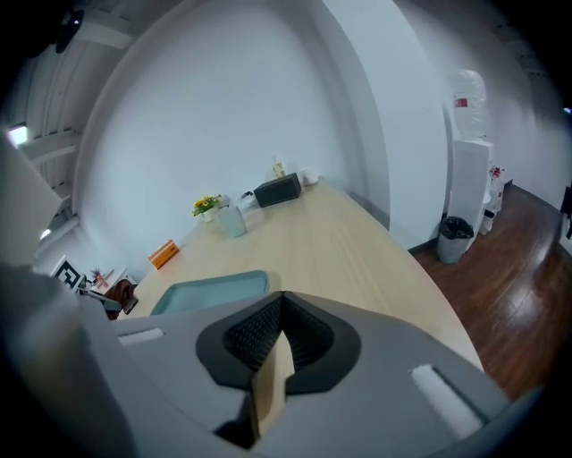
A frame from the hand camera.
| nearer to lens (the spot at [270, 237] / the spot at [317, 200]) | The spot at [270, 237] |
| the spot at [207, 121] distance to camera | 70.9 cm |
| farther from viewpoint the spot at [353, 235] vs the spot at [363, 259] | The spot at [353, 235] |
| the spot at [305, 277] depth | 22.4 cm |
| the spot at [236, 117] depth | 70.7 cm |
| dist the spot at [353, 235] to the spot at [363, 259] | 7.1 cm |
